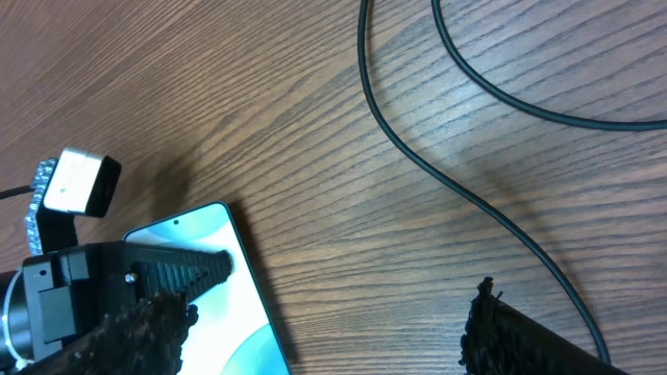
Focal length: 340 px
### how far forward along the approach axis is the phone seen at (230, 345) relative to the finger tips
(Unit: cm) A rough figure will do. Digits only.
11

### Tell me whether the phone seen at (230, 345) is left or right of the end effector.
left

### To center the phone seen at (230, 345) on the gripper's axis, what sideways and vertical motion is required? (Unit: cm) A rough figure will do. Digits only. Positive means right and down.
[-8, 14]

